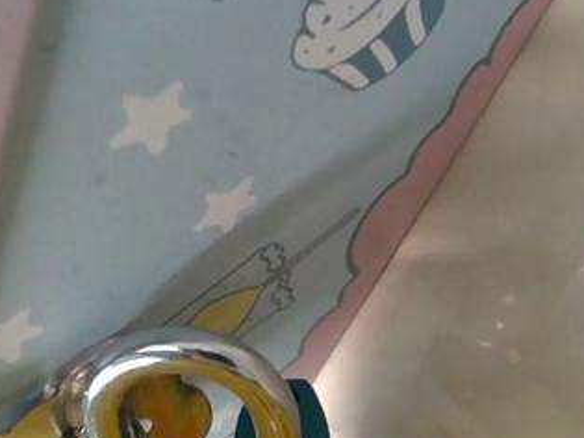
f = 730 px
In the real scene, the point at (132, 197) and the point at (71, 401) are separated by 23 millimetres, point to point.
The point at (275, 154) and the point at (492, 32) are 28 millimetres apart.
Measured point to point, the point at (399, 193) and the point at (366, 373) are 30 millimetres apart.
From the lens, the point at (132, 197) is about 63 millimetres away.
